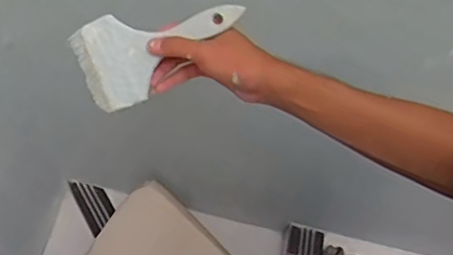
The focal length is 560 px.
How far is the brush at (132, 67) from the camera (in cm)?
59.9
